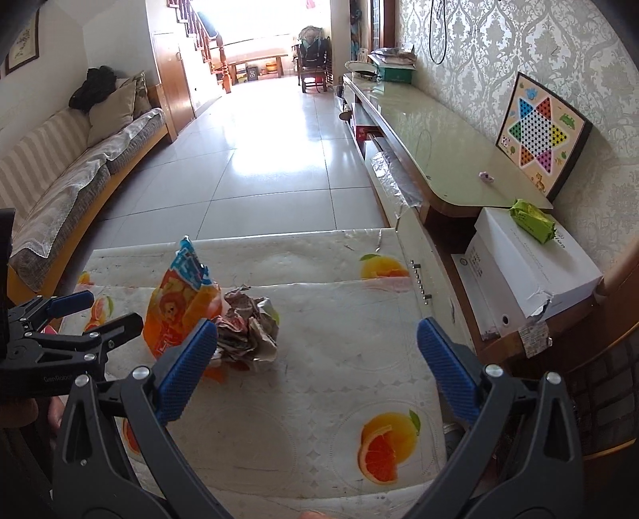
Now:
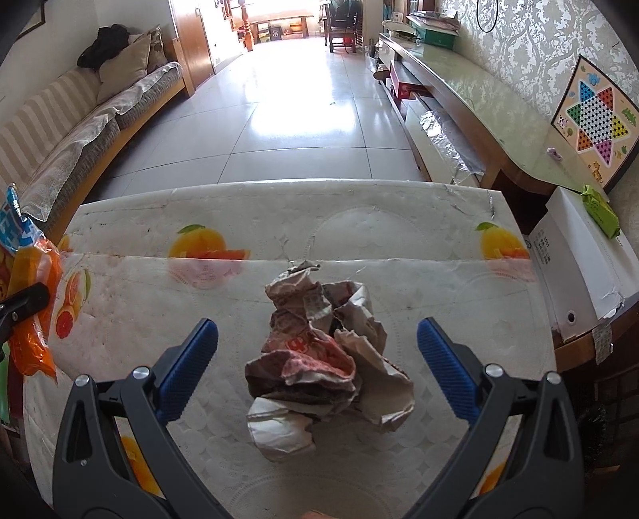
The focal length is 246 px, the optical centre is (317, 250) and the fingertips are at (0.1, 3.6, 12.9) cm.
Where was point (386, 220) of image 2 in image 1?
[295, 260]
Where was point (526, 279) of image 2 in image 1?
[397, 290]
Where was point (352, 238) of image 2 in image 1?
[273, 272]
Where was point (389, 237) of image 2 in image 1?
[296, 270]
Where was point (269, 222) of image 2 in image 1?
[227, 265]
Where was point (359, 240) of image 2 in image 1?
[277, 274]
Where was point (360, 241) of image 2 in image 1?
[278, 274]
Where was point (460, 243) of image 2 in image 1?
[344, 270]
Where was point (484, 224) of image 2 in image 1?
[367, 255]
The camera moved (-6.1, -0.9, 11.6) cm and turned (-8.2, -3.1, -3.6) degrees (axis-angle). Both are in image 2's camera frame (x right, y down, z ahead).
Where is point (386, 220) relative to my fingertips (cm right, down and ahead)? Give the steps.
Same point in image 1: (295, 260)
Lens distortion: small
Corrected for the turn = (295, 260) rotated by (8.2, 3.1, 3.6) degrees = (309, 224)
Shift in x = 309 - 386 = -77 px
Pixels from centre = 309 - 317 = -8 px
Depth = (focal length × move right - pixels from centre × move ahead) / shift = (246 × (-6.1) - (-8) × 11.6) / (-77) = (-1500.6 - (-92.8)) / (-77) = -1407.8 / (-77) = 18.3 cm
Right of the camera ≈ 5.3 cm
Down from the camera ≈ -2.3 cm
Offset = (right, down, depth) - fingertips = (5.3, -2.3, 18.3) - (0.1, 3.6, 12.9) = (5.2, -5.9, 5.4) cm
Between the fingers? no
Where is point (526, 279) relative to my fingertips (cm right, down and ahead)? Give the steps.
Same point in image 1: (397, 290)
Lens distortion: too large to triangulate
Depth ≈ 13.8 cm
Right of the camera ≈ 16.1 cm
Down from the camera ≈ 2.3 cm
Offset = (right, down, depth) - fingertips = (16.1, 2.3, 13.8) - (0.1, 3.6, 12.9) = (16.0, -1.3, 0.9) cm
Between the fingers? no
